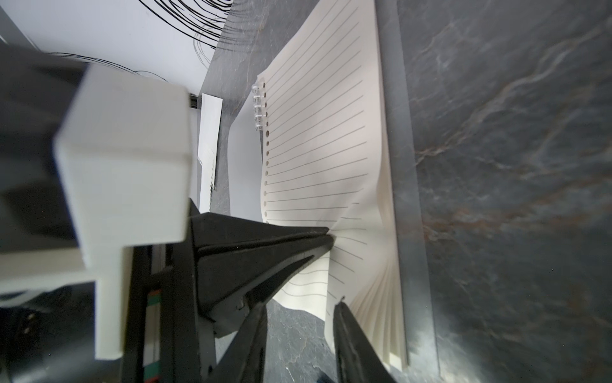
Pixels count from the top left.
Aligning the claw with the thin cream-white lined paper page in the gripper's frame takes 1.3 centimeters right and 8.4 centimeters up.
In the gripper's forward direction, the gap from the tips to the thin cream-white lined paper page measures 10.8 centimeters.
